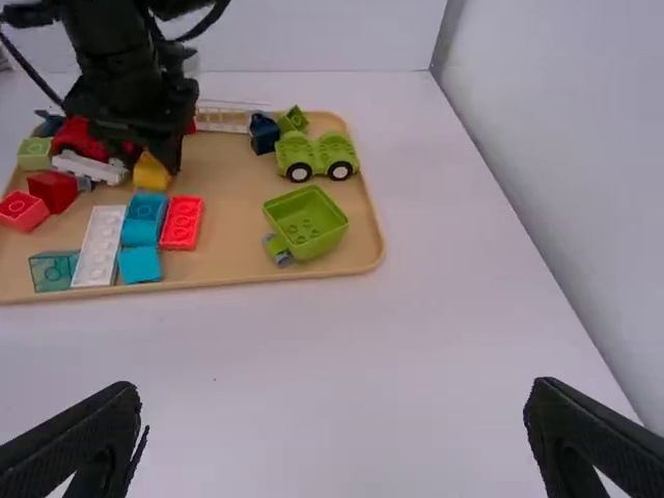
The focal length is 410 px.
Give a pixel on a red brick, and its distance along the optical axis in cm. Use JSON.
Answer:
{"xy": [182, 222], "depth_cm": 41.0}

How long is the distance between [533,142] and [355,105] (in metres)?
0.25

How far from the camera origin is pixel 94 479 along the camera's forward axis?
81mm

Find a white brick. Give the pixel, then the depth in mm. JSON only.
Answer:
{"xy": [100, 246], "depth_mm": 380}

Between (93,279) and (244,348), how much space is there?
14.9 centimetres

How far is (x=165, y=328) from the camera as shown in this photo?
1.150ft

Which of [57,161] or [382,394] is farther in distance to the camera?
[57,161]

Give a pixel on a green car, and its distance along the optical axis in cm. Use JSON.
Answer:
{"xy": [316, 158], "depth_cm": 47.7}

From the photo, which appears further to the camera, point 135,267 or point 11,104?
point 11,104

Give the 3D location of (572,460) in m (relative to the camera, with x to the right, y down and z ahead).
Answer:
(0.048, 0.042, 0.082)

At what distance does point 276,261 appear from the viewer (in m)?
0.39

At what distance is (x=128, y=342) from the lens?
339 mm

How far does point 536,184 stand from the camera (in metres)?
0.48

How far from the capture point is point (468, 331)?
0.38 m

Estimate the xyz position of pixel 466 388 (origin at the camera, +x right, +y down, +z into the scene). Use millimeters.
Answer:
(113, 114, 344)

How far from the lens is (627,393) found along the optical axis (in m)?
0.37

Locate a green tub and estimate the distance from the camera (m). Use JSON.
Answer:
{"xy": [306, 222], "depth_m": 0.410}

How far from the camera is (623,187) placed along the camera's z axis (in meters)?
0.37

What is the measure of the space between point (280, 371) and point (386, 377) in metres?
0.09

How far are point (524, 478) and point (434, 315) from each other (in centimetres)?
14.6

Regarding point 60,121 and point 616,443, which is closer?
point 616,443
